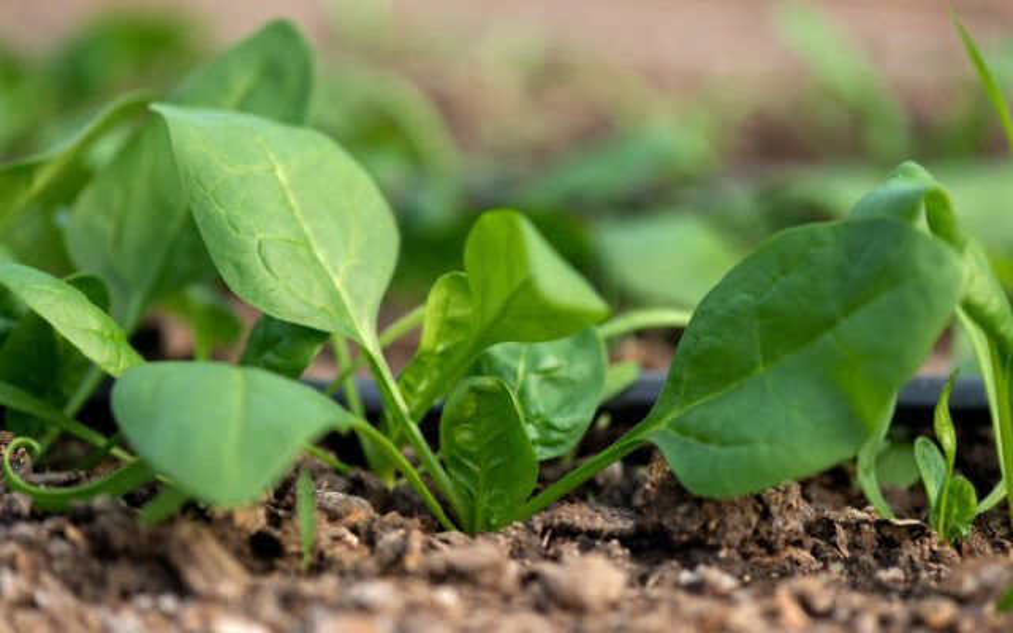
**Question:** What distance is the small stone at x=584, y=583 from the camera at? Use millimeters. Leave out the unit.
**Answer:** 441

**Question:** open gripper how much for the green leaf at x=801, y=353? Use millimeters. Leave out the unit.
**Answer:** 43

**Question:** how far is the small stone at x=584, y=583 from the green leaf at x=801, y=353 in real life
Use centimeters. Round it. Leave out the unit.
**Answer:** 6

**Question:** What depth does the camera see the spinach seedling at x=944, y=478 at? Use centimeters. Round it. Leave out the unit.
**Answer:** 50

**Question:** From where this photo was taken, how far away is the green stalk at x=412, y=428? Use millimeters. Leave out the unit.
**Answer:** 493

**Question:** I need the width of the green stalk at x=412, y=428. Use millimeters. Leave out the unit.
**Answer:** 3

